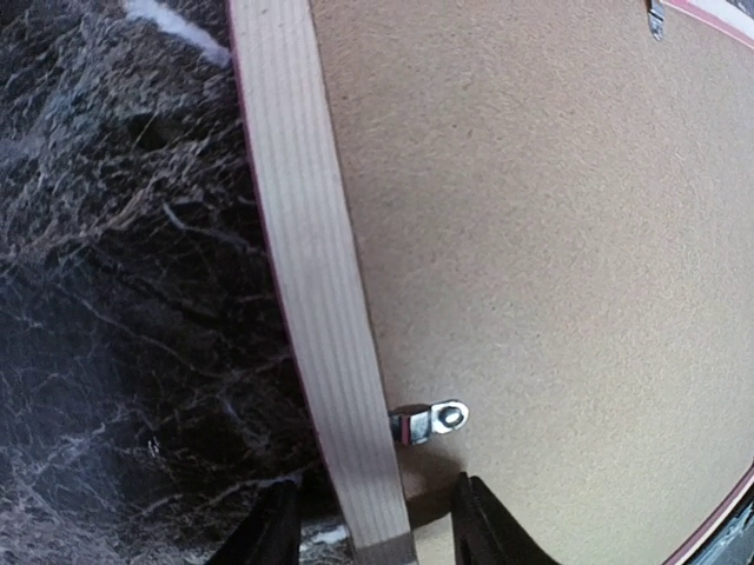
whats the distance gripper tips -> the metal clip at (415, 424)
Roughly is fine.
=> 0.02 m
